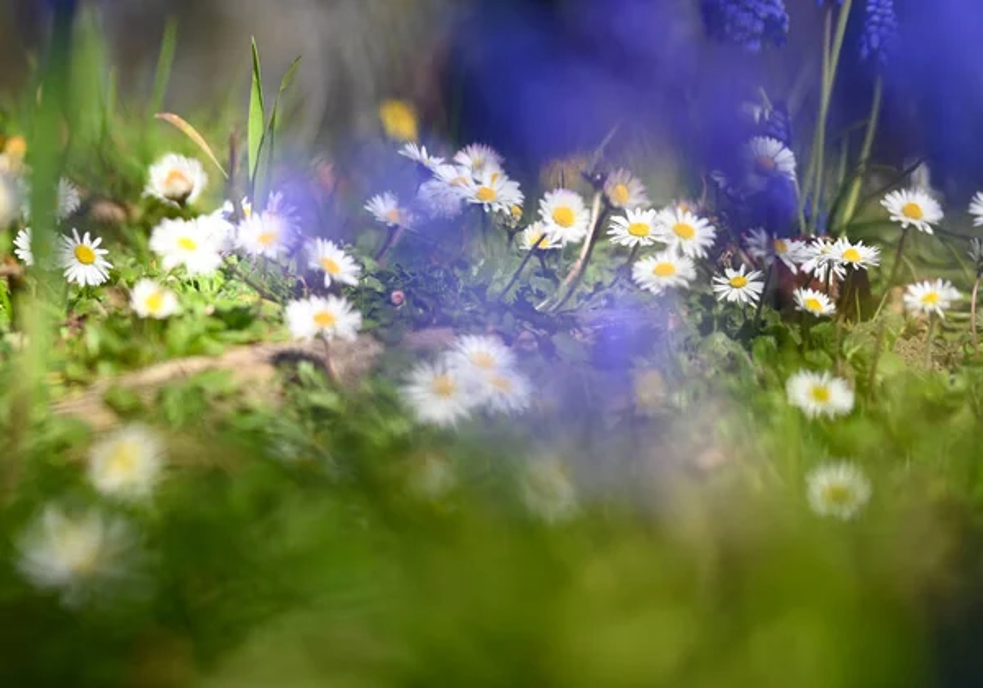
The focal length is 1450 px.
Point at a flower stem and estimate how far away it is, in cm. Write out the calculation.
Pixel: (864, 151)
Edge pixels: (847, 223), (880, 77)
Apparent size = sqrt((880 - 847)**2 + (223 - 77)**2) = 150 px
Actual size ~ 6.4 cm
Depth = focal length * actual size / apparent size = 1450 * 6.4 / 150 = 61.9 cm
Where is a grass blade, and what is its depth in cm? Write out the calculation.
Pixel: (256, 118)
Edge pixels: (254, 38), (254, 202)
Apparent size = 202 - 38 = 164 px
Actual size ~ 6.3 cm
Depth = focal length * actual size / apparent size = 1450 * 6.3 / 164 = 55.7 cm
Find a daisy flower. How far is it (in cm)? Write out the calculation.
Pixel: (74, 552)
Edge pixels: (18, 552), (131, 547)
Apparent size = sqrt((131 - 18)**2 + (552 - 547)**2) = 113 px
Actual size ~ 2.7 cm
Depth = focal length * actual size / apparent size = 1450 * 2.7 / 113 = 34.6 cm
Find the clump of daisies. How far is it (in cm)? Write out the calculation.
Pixel: (467, 382)
Edge pixels: (403, 397), (521, 372)
Apparent size = sqrt((521 - 403)**2 + (397 - 372)**2) = 121 px
Actual size ~ 3.6 cm
Depth = focal length * actual size / apparent size = 1450 * 3.6 / 121 = 43.1 cm
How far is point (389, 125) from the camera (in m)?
0.629
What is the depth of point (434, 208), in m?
0.539
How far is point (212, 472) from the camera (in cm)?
38.3
